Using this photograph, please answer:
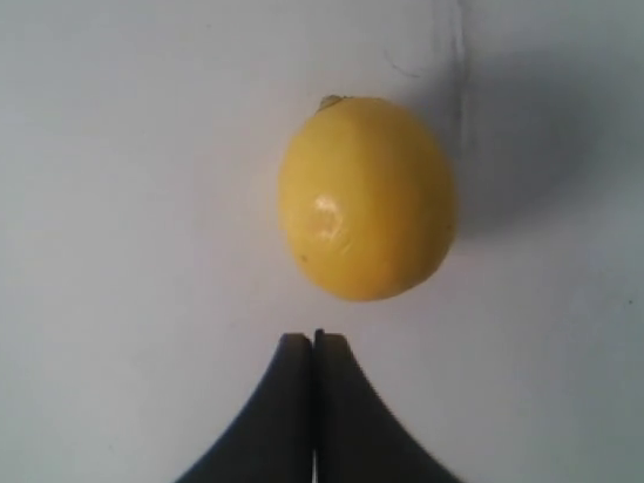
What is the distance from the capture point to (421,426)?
0.235 meters

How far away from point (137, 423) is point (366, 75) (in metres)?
0.155

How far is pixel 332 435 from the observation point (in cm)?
8.1

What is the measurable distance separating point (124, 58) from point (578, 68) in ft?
0.547

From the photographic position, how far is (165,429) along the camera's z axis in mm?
221

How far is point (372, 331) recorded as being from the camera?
8.94 inches

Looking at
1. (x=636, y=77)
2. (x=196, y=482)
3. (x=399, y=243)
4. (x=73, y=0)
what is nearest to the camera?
(x=196, y=482)

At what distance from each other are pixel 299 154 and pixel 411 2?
7.6cm

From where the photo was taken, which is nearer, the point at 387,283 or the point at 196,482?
the point at 196,482

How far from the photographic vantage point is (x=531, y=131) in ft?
0.727

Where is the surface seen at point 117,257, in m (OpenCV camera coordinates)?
(-0.074, 0.006, 0.209)

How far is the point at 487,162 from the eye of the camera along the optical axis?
0.221 m

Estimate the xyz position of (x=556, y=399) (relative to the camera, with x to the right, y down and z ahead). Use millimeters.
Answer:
(95, 64, 241)

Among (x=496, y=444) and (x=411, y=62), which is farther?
(x=496, y=444)

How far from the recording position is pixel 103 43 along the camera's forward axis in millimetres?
198

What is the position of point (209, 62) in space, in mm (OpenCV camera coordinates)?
(-40, -64, 203)

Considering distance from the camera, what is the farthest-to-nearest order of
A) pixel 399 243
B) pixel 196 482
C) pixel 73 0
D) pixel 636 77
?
pixel 636 77
pixel 73 0
pixel 399 243
pixel 196 482

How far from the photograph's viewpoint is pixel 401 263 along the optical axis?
16.6cm

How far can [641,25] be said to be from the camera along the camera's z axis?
0.724 ft

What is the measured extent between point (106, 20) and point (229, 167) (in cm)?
6.5

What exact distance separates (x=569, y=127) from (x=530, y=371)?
0.319ft

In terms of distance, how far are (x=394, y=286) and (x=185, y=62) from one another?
0.108 m

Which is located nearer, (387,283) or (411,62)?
(387,283)
